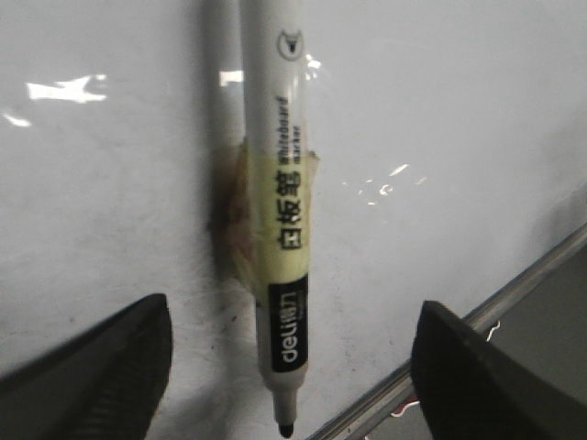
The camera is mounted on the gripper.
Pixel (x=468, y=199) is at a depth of 0.223 meters.
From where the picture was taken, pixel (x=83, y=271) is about 0.104 meters away.
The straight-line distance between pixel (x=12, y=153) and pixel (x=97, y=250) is 0.028 meters.
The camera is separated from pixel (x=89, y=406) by 0.072 meters.
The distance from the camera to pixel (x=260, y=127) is 0.094 meters.
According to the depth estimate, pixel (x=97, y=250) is 0.104 meters from the camera.
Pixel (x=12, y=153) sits 0.088 meters from the camera.
